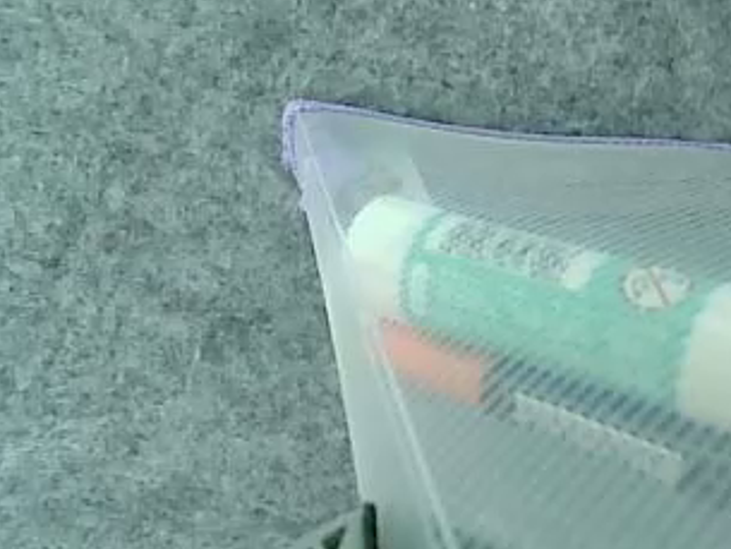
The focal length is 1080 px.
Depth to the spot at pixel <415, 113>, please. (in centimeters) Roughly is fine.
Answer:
about 26 cm
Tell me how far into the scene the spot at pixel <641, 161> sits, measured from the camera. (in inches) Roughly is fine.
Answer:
about 10 in
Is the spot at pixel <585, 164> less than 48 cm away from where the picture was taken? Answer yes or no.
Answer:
yes
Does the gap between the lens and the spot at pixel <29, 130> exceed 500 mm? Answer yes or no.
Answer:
no
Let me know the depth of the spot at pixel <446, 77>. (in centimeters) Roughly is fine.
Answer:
about 26 cm
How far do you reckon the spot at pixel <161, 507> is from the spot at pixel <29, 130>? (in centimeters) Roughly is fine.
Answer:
about 9 cm
